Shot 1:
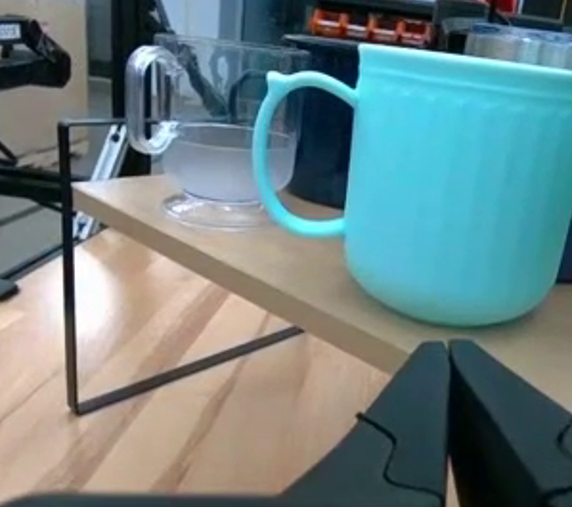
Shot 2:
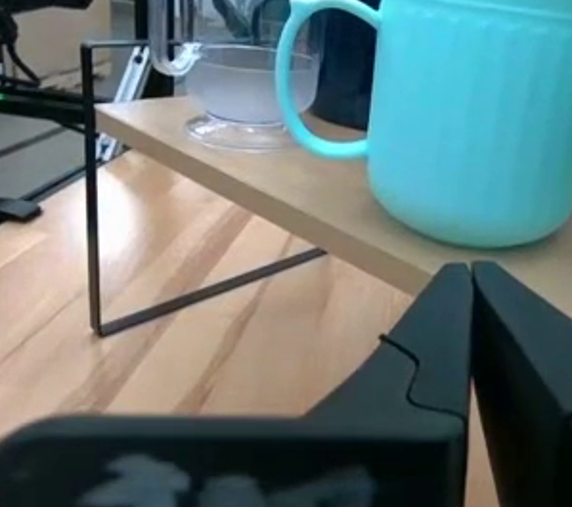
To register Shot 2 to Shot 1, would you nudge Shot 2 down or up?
down
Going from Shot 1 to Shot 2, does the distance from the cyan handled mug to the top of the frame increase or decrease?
decrease
